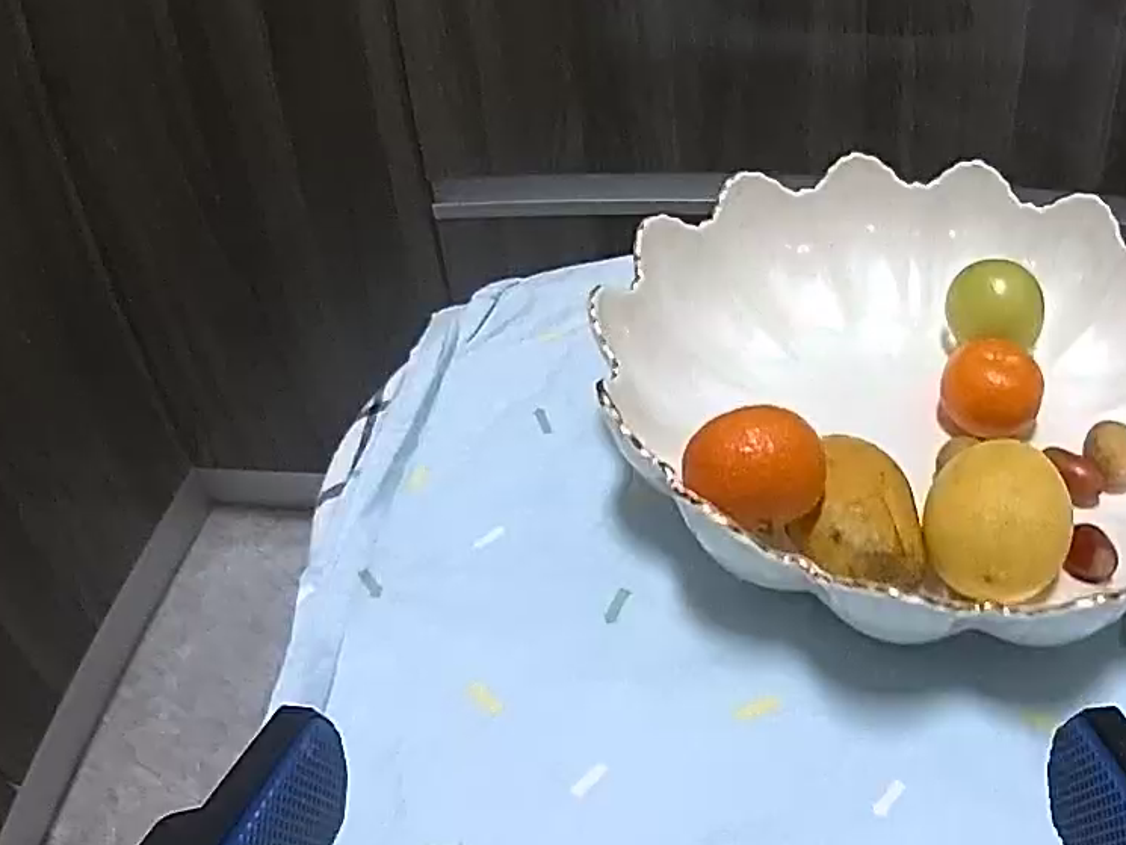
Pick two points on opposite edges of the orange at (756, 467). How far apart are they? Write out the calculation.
Physical size ≈ 4.7 cm
Edge pixels: (682, 467), (824, 467)
Apparent size = 824 − 682 = 142 px
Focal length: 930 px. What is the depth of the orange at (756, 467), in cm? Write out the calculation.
Depth = focal length × physical size ÷ apparent size = 930 × 4.7 ÷ 142 = 30.8 cm
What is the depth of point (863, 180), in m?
0.452
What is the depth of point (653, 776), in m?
0.288
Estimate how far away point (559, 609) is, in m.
0.335
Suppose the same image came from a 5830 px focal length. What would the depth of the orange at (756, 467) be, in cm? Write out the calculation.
Depth = focal length × physical size ÷ apparent size = 5830 × 4.7 ÷ 142 = 193.0 cm
